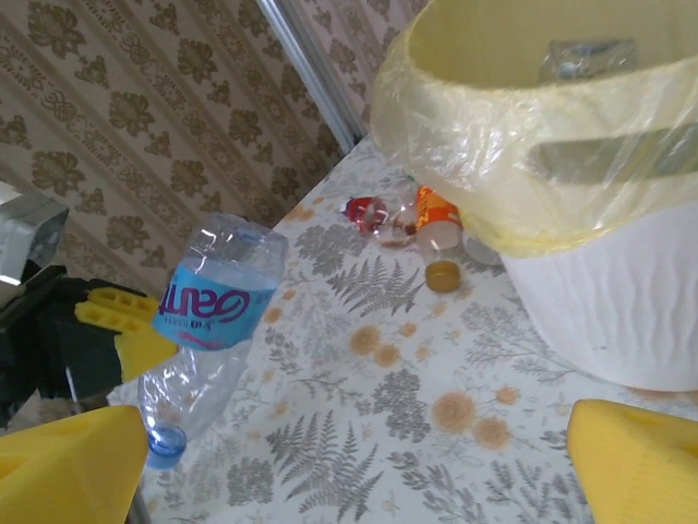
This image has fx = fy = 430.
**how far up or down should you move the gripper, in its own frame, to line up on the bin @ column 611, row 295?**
down: 5.8 centimetres

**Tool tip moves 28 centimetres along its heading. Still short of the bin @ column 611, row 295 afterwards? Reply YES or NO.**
NO

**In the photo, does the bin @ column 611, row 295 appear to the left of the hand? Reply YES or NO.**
NO

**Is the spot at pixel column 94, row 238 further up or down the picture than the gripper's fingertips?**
up

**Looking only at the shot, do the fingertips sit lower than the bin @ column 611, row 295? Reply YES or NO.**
YES

